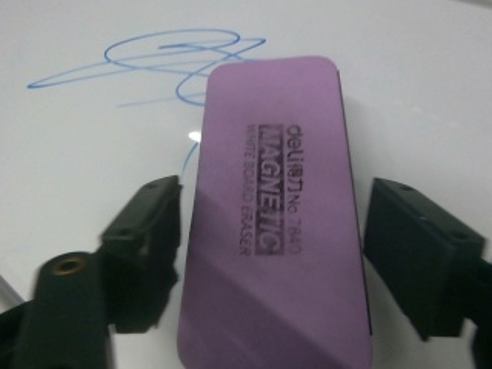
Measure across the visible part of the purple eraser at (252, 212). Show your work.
Actual span: about 4.1 cm
Edge pixels: (194, 212), (355, 212)
Apparent span = 355 - 194 = 161 px
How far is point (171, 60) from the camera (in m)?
0.182
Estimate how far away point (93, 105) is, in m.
0.175
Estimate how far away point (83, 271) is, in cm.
6.2
